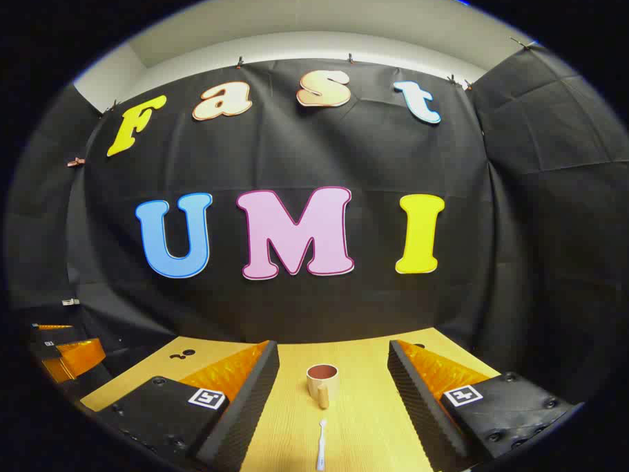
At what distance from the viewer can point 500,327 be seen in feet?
1.60

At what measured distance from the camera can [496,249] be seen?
1.726 ft

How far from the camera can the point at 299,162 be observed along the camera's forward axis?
1.575ft

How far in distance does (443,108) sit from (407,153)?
0.804 ft

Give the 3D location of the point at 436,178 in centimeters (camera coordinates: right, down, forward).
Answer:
(32.2, -18.0, 51.5)

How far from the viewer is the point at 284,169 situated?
0.48 m

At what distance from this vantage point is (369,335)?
0.58m

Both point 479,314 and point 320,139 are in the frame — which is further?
point 479,314

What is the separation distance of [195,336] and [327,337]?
0.43 metres

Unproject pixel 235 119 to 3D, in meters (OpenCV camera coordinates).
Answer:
(-0.200, -0.328, 0.458)

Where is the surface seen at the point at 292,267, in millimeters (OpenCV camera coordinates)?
(-55, 89, 542)

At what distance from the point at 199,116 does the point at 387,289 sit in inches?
29.07

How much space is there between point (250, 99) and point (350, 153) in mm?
311

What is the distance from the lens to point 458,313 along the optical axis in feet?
1.94

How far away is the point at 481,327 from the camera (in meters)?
0.56

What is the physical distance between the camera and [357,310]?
564 millimetres

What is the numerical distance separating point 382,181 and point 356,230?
150mm

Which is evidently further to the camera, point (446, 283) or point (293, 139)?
point (446, 283)

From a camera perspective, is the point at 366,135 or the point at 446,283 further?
the point at 446,283

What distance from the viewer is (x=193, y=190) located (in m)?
0.50

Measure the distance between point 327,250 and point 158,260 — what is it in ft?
1.63
